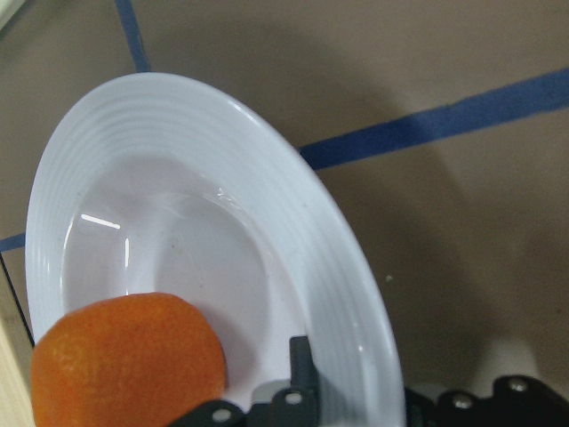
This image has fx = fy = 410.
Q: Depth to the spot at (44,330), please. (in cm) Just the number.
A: 23.1
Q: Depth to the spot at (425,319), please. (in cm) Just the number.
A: 14.8
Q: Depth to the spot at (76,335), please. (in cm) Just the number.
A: 15.4
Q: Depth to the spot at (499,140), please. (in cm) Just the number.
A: 12.0
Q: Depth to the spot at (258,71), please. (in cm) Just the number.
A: 15.9
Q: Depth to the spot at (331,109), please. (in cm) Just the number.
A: 14.6
